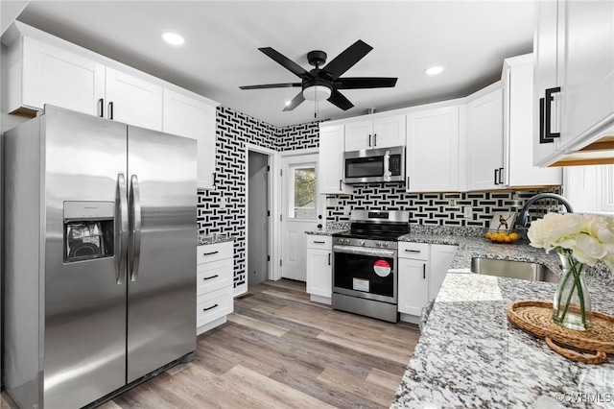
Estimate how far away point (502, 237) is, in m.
2.535
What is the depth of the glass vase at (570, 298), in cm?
75.5
